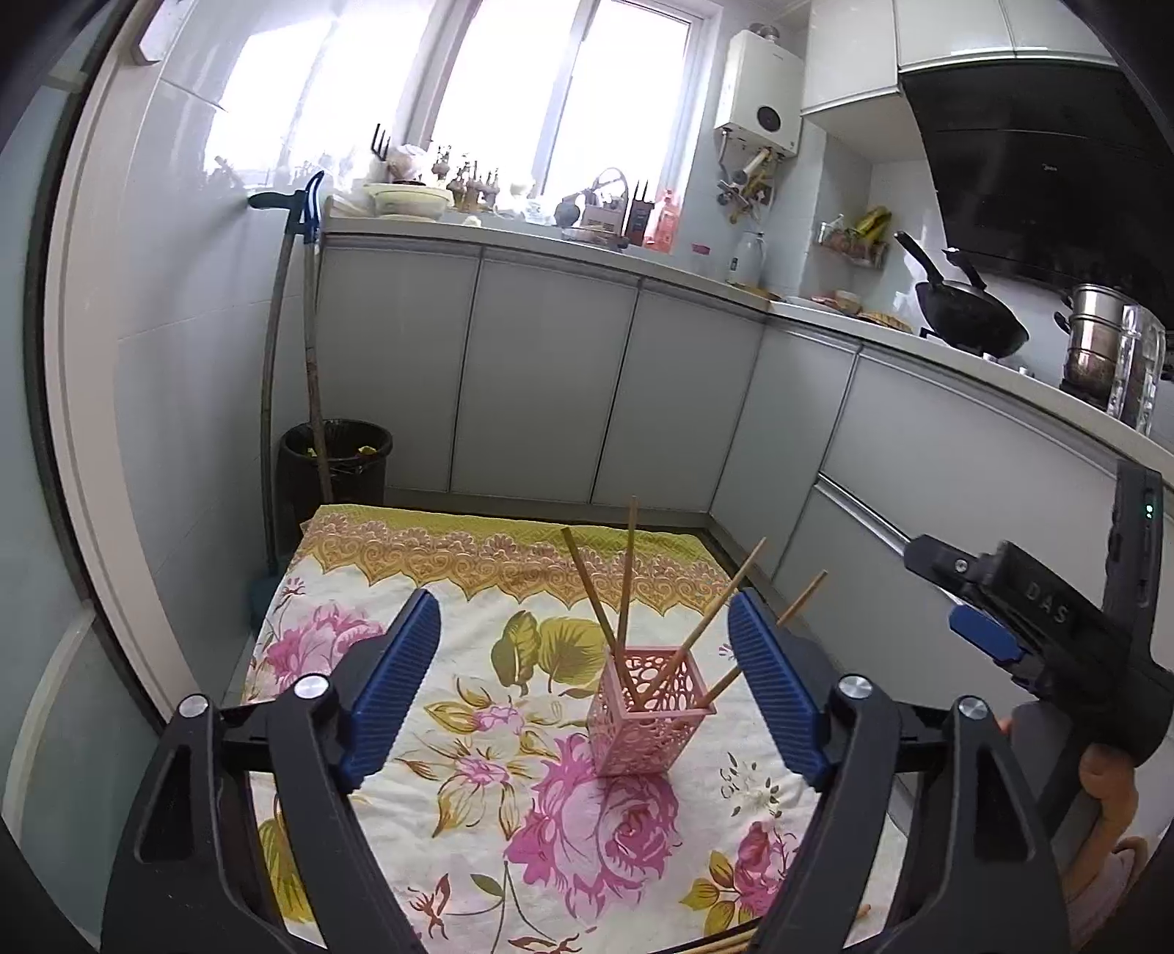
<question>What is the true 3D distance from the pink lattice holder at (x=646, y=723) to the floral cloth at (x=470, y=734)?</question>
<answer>around 15.8 centimetres</answer>
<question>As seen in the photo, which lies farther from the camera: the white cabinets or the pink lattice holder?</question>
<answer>the white cabinets</answer>
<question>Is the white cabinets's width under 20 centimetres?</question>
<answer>no</answer>
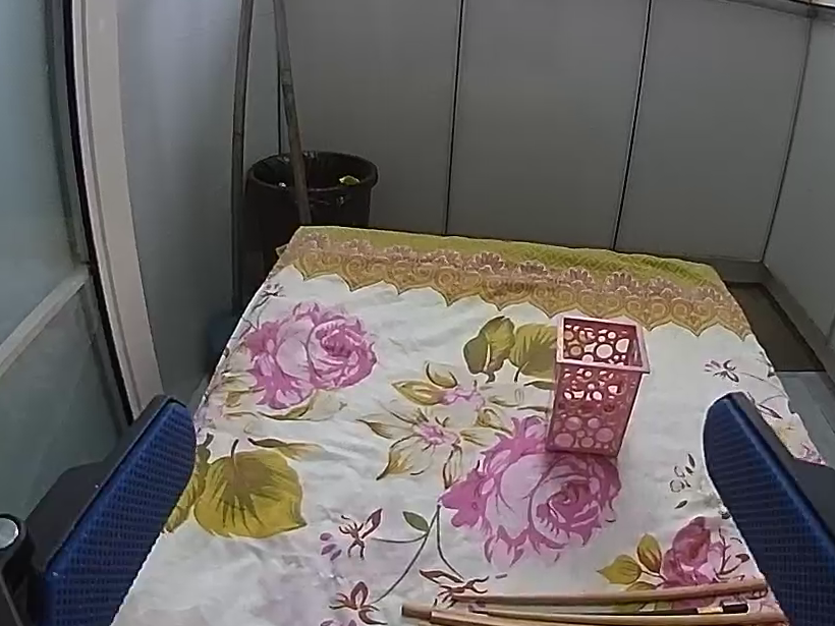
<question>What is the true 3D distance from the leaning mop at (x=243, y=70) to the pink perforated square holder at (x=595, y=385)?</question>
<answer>around 71.0 centimetres</answer>
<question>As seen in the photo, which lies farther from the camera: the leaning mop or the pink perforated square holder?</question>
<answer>the leaning mop</answer>
